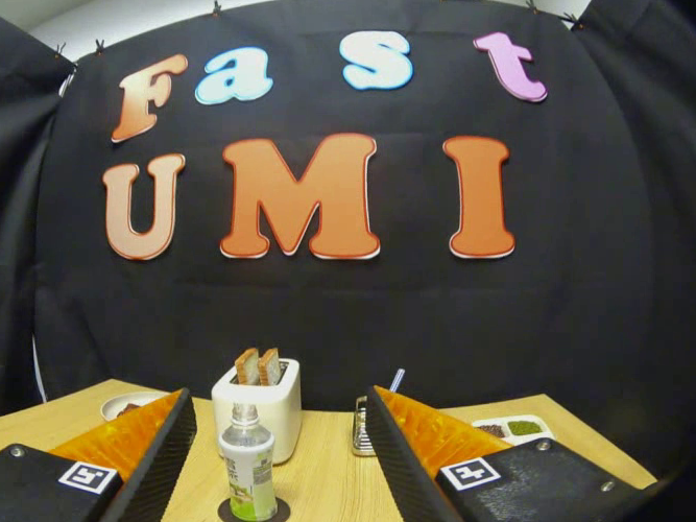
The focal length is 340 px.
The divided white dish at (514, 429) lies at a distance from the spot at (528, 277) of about 35.2 cm.
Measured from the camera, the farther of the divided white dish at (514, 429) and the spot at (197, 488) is the divided white dish at (514, 429).
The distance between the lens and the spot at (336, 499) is 33.8 cm.
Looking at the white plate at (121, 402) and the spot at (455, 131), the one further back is the spot at (455, 131).
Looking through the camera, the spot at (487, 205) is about 67.5 cm away.
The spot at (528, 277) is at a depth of 66.2 cm.
